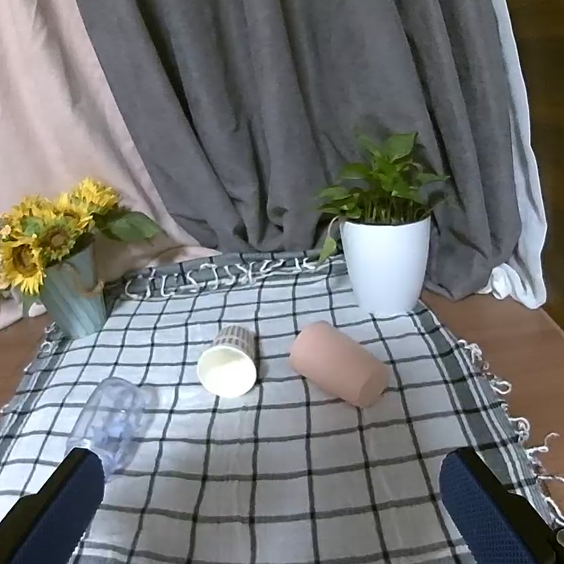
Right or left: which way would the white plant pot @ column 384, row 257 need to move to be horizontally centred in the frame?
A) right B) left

B

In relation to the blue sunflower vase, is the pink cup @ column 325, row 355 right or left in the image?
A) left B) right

B

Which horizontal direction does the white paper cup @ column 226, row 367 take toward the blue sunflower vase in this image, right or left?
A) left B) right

A

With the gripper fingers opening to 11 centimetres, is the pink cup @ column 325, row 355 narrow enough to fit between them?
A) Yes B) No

A

